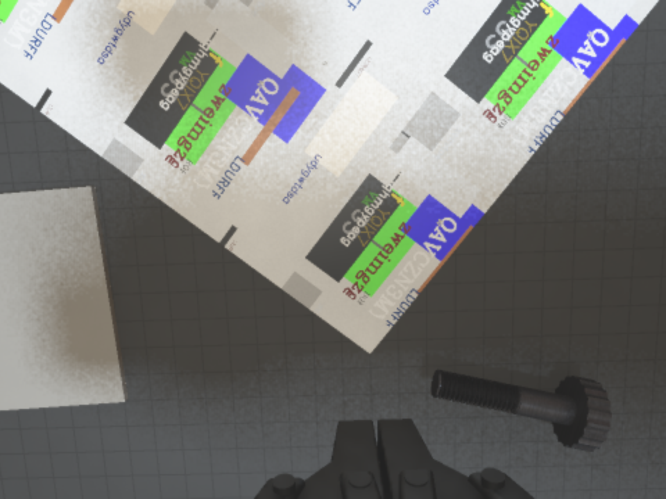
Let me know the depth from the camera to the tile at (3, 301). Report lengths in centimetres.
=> Around 17.5 cm.
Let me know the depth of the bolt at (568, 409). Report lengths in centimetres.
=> Around 16.7 cm.
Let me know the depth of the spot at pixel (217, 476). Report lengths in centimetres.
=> Around 18.9 cm.
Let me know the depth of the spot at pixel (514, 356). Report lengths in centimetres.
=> Around 18.1 cm.
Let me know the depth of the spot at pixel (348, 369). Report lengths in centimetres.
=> Around 18.2 cm.
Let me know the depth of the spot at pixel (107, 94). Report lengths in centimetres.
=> Around 16.6 cm.
